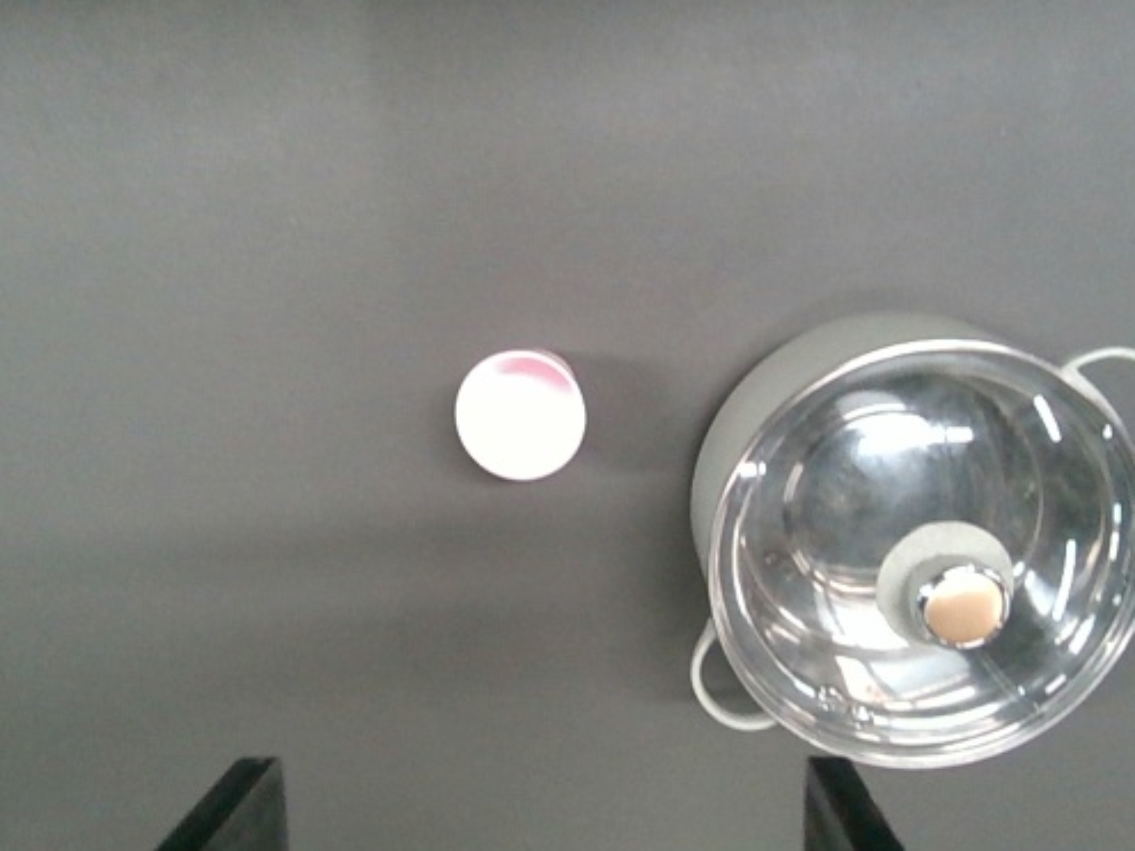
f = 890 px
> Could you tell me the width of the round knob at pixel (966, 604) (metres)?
Something like 0.040 metres.
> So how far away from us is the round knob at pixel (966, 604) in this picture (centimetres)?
Roughly 42.5 centimetres.
